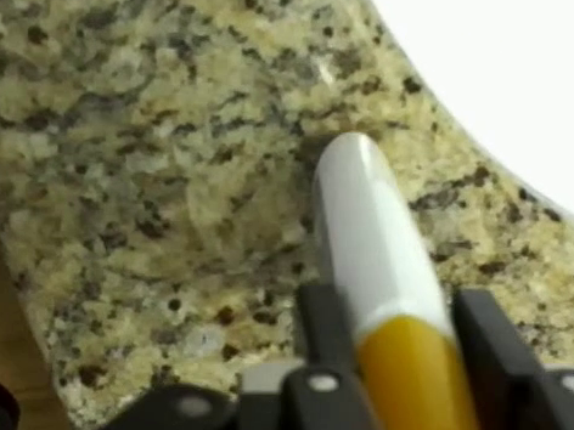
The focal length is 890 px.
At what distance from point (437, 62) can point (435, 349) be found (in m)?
0.097

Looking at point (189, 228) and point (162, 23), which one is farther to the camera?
point (189, 228)

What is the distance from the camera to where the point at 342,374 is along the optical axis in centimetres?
13.1

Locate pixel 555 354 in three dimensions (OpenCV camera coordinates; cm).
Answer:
(8.0, 4.2, 27.2)

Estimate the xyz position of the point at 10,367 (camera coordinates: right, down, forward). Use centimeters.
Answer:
(-41.5, 22.9, 131.0)

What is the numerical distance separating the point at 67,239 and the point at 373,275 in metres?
0.099

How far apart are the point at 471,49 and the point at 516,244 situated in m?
0.059

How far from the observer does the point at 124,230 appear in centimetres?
23.7

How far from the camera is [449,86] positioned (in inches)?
9.08

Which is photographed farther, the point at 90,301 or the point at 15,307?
the point at 15,307

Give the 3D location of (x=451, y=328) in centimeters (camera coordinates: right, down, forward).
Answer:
(3.0, 2.1, 16.4)

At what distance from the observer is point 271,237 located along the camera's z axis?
242 millimetres

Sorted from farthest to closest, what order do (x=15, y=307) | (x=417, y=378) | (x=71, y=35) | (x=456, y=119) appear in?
(x=15, y=307)
(x=456, y=119)
(x=71, y=35)
(x=417, y=378)

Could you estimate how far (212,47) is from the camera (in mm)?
217

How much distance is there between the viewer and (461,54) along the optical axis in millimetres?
228

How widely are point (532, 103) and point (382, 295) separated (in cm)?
9.6

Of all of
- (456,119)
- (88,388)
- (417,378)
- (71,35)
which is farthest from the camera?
(88,388)

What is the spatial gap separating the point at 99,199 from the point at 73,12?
0.049 m

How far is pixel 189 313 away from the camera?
0.250m

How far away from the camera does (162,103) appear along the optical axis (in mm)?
222

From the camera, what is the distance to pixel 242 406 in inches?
5.11
